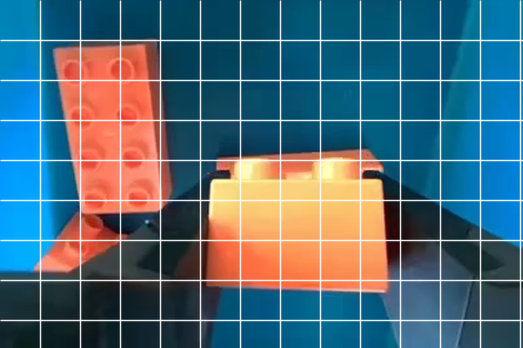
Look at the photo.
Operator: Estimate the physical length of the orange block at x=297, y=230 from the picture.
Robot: 33mm.
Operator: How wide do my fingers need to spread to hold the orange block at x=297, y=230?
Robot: 20mm.
